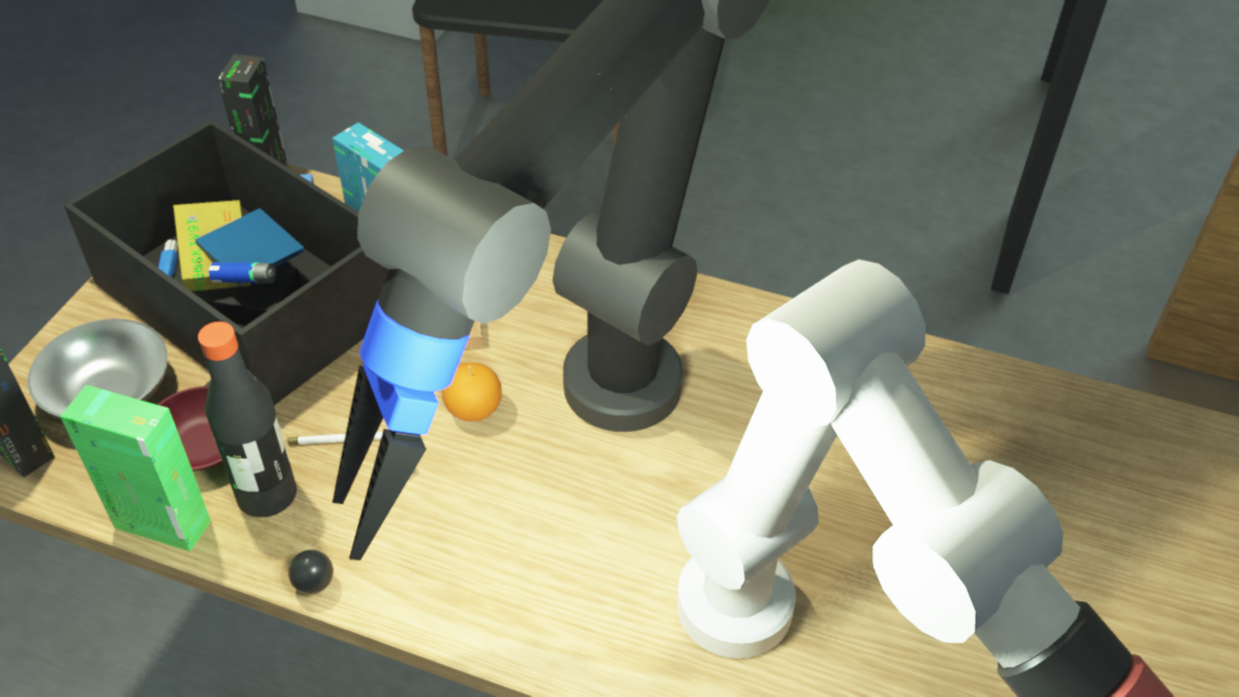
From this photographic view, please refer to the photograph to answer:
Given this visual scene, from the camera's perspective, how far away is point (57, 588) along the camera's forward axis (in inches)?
82.00

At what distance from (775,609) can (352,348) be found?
1.832ft

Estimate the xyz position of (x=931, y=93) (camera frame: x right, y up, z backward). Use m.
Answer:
(0.745, 0.608, -3.038)

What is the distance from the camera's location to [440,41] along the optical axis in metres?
3.157

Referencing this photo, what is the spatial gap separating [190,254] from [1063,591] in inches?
38.75

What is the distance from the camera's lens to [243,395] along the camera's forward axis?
114.3 cm

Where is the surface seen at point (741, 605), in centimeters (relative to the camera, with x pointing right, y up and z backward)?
(10.9, -22.8, -113.0)

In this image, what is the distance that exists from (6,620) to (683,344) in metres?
1.300

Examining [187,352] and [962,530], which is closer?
[962,530]

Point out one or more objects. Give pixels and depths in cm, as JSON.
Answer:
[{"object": "battery", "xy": [242, 272], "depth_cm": 133.3}, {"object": "box", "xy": [252, 105], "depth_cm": 146.2}]

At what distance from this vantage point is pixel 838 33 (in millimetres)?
3205

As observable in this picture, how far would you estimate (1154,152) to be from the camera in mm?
2897

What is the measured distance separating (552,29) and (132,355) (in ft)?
4.074

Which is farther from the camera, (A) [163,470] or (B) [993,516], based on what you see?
(A) [163,470]

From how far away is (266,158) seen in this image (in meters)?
1.443

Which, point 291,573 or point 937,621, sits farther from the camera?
point 291,573

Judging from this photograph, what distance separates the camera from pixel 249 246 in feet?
4.568

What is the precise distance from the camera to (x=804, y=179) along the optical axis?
2.815 metres
